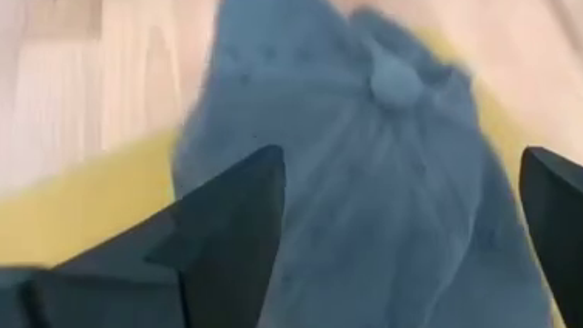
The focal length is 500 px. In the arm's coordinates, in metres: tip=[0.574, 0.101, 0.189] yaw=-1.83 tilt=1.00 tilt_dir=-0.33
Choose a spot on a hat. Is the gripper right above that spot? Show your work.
Hat: at (371, 172)
Going straight down, the gripper lands at: (374, 247)
Gap right in the picture ≈ -0.001 m
Gap up in the picture ≈ 0.020 m
Picture right, in the arm's axes = (cos(yaw), sin(yaw)) = (cos(-1.83), sin(-1.83)) = (-0.256, -0.967)
Picture up, in the arm's axes = (-sin(yaw), cos(yaw)) = (0.967, -0.256)
Move = gap right × picture right + gap up × picture up = -0.001 × (-0.256, -0.967) + 0.020 × (0.967, -0.256) = (0.020, -0.004) m
Goal = tip + move = (0.574, 0.101) + (0.020, -0.004) = (0.594, 0.097) m
Distance to move = √(0.020² + (-0.004)²) = 0.02040 m
Lined up (within 0.02 m)? 0.02040 ≥ 0.02, so no
